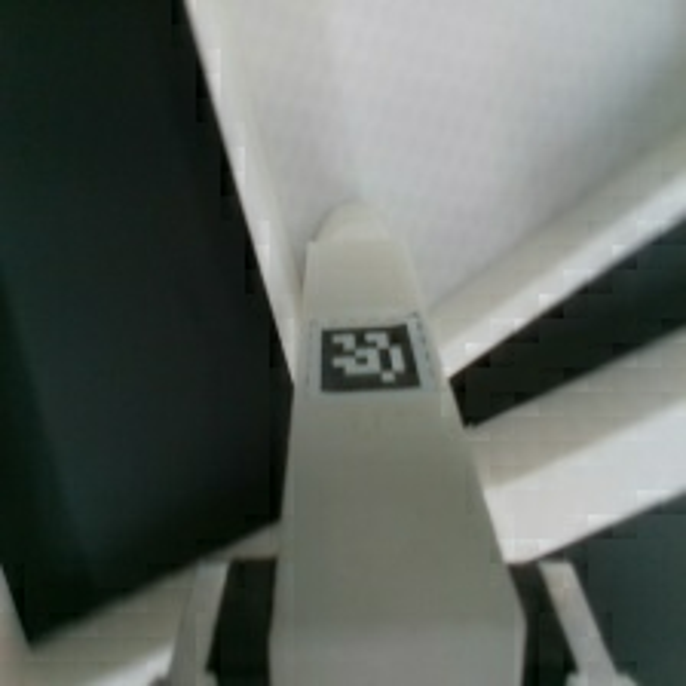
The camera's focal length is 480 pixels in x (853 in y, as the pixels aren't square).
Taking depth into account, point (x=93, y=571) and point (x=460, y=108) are 18.4cm apart.
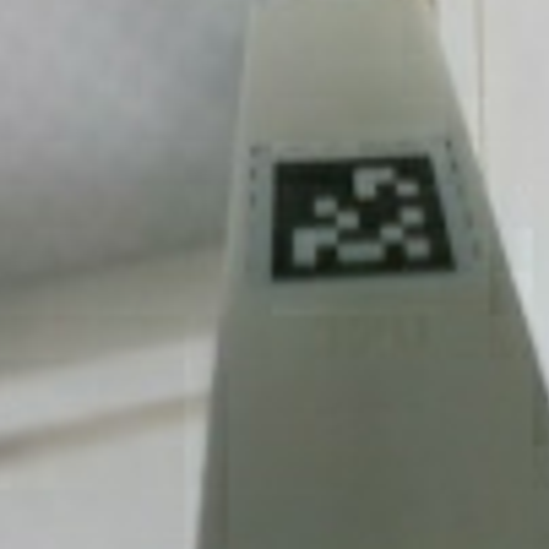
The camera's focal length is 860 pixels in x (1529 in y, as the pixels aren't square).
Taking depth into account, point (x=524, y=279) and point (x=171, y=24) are 8.0cm apart.
